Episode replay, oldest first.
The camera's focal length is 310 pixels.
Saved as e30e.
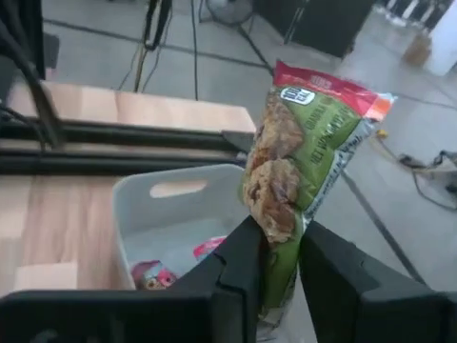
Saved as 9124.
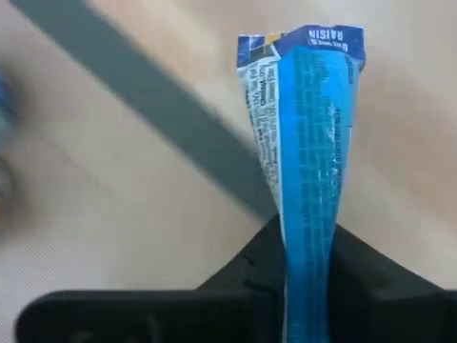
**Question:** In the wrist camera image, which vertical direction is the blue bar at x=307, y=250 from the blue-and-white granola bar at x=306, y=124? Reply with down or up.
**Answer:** down

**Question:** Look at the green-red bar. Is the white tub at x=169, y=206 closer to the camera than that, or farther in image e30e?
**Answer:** farther

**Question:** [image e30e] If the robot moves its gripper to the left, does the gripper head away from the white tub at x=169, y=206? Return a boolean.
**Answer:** false

